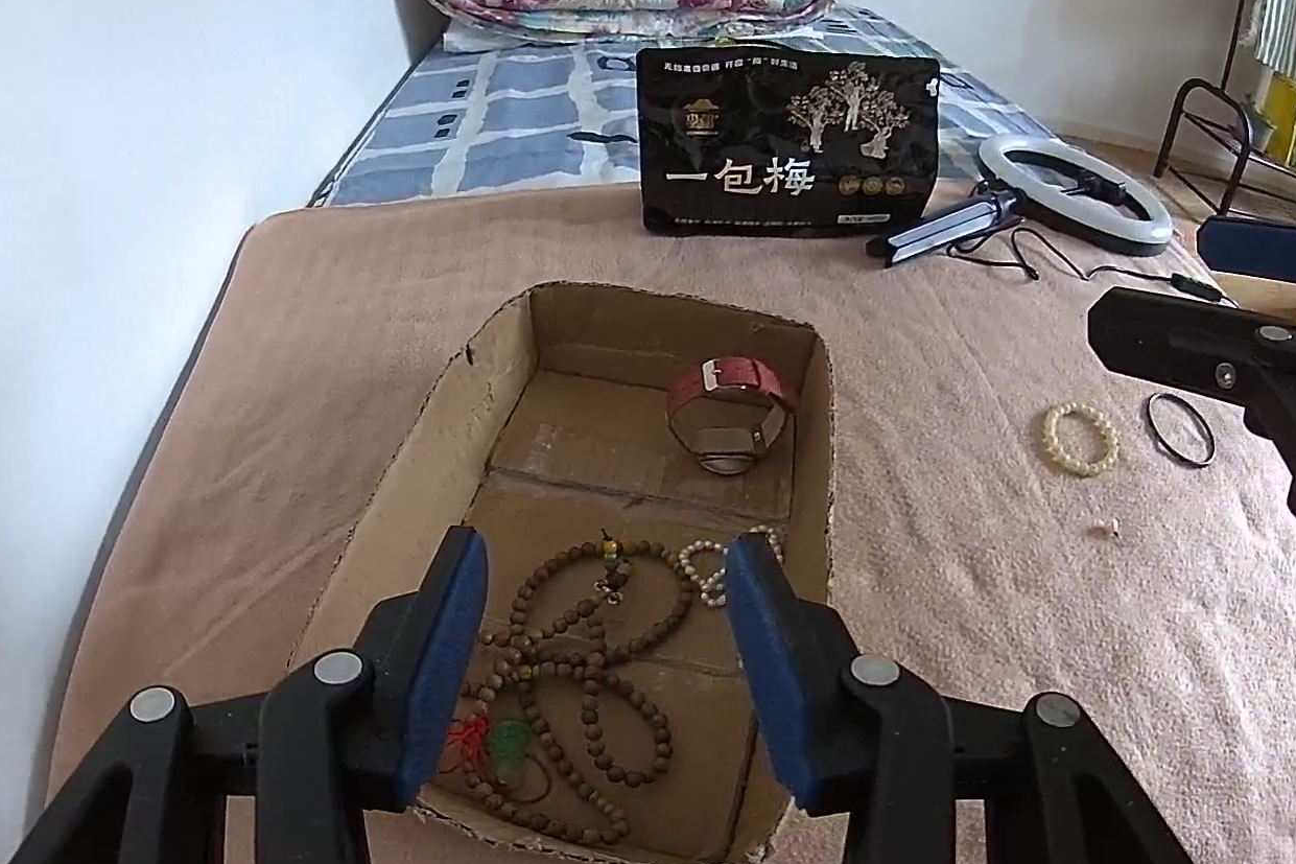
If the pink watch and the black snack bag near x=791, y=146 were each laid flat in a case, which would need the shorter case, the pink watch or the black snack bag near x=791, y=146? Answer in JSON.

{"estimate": "the pink watch"}

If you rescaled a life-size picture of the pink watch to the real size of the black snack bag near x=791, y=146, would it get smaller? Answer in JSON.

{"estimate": "no"}

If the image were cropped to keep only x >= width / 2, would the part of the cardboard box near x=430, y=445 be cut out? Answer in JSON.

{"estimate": "yes"}

